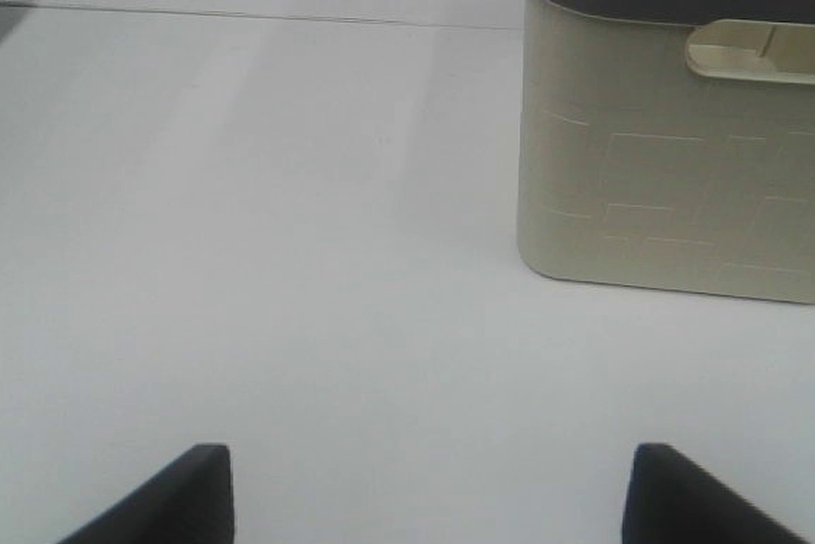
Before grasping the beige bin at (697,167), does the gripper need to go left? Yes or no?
No
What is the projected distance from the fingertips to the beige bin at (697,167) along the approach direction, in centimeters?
28.7 centimeters
